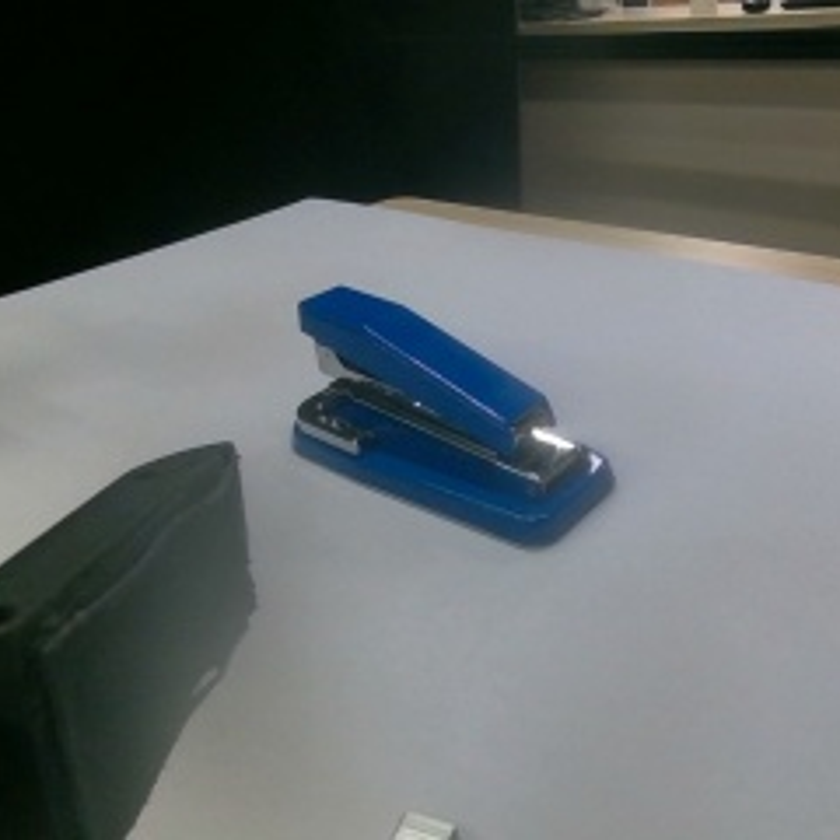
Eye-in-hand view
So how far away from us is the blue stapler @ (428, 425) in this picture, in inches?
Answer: Roughly 11.0 in from the viewpoint.
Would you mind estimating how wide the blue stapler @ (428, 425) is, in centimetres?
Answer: Best guess: 5.8 cm.
